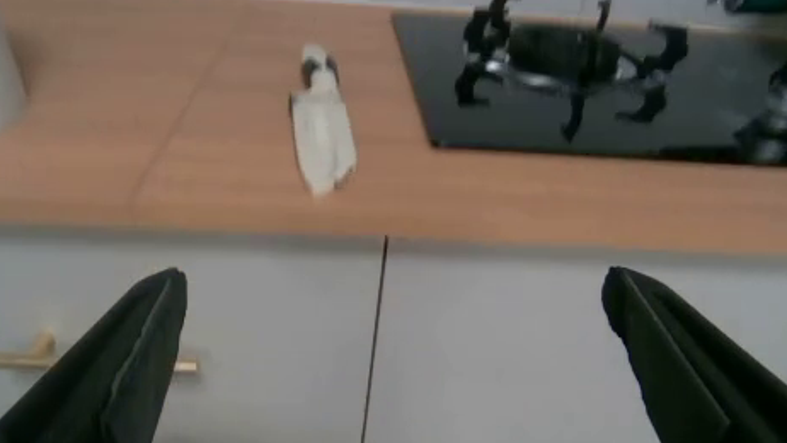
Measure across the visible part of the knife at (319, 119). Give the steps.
Physical size ~ 4.2 cm
Opposite edges: (293, 125), (348, 113)
Apparent size = sqrt((348 - 293)**2 + (125 - 113)**2) = 56 px
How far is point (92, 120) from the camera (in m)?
0.398
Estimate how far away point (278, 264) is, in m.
0.355
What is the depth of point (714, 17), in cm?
79.6
